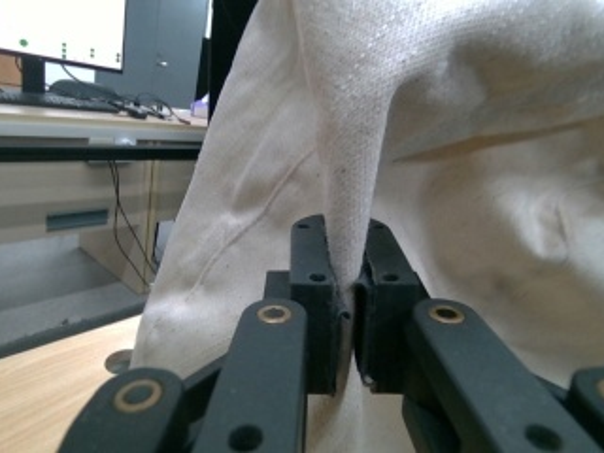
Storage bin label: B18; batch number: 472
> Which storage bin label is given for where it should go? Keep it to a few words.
Bin B18
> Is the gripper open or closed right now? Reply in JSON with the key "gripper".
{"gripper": "closed"}
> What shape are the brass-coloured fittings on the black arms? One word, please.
Round
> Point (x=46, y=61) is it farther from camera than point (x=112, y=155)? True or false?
True.
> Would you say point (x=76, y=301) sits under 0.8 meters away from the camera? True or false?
False.
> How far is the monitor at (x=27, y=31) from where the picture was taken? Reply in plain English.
It's about 1.41 meters away.
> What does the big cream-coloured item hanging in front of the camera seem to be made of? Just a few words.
Woven fabric
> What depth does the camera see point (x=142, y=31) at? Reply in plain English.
Its depth is about 4.18 meters.
